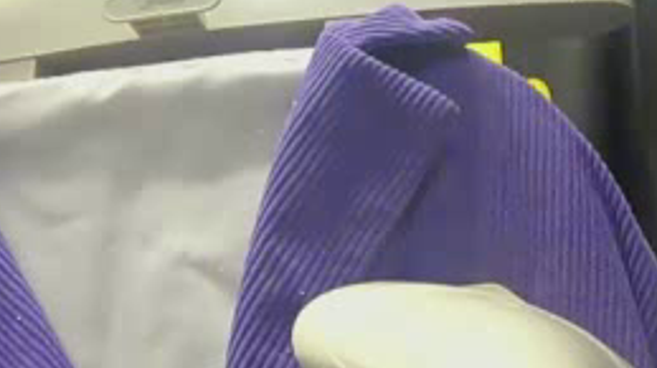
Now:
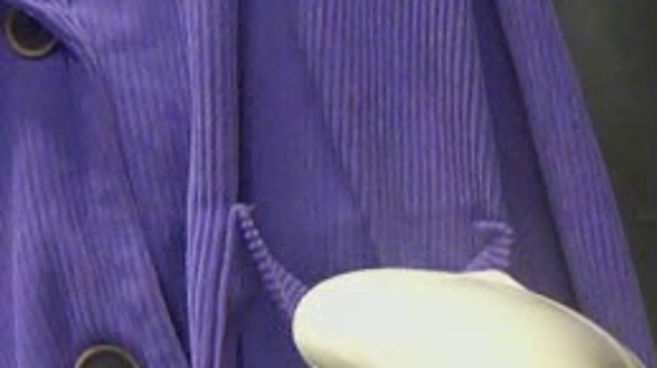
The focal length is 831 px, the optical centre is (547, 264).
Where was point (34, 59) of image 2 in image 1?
out of view
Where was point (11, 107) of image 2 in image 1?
out of view
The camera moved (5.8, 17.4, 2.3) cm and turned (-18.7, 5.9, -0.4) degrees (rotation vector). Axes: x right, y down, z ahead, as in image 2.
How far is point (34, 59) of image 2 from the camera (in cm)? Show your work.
Match in image 1: out of view, so can't triangulate
Depth by eye ≈ 21.4 cm
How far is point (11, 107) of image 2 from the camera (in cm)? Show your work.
Match in image 1: out of view, so can't triangulate
Depth by eye ≈ 21.5 cm
